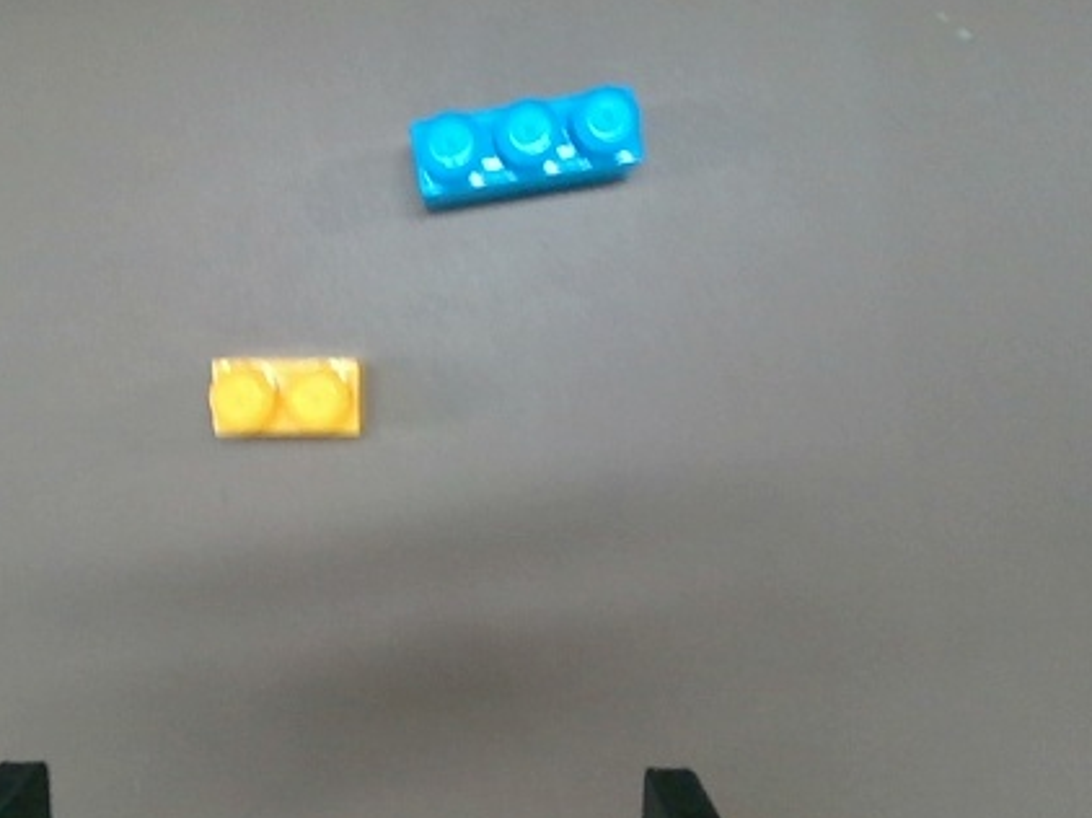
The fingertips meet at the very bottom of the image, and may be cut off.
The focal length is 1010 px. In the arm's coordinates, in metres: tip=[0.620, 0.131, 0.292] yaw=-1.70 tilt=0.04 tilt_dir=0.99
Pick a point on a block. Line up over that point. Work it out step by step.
Block: pixel (513, 151)
Going straight down, the gripper lands at: (419, 500)
Gap right in the image ≈ 0.043 m
Gap up in the image ≈ 0.149 m
Image right, in the arm's axes = (cos(yaw), sin(yaw)) = (cos(-1.70), sin(-1.70)) = (-0.129, -0.992)
Image up, in the arm's axes = (-sin(yaw), cos(yaw)) = (0.992, -0.129)
Move = gap right × image right + gap up × image up = 0.043 × (-0.129, -0.992) + 0.149 × (0.992, -0.129) = (0.142, -0.062) m
Goal = tip + move = (0.620, 0.131) + (0.142, -0.062) = (0.762, 0.069) m
Length of the move = √(0.142² + (-0.062)²) = 0.155 m
Already lined up (within 0.02 m)? 0.155 ≥ 0.02, so no
